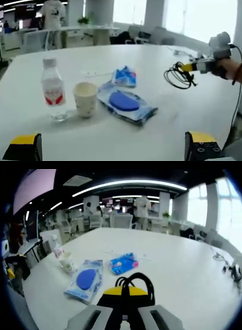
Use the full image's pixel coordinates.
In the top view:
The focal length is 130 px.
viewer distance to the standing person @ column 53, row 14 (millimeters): 2138
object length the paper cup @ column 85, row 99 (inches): 4.0
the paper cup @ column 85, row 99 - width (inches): 2.1
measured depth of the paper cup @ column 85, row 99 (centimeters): 31.0
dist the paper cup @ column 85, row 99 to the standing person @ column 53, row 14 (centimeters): 252.1
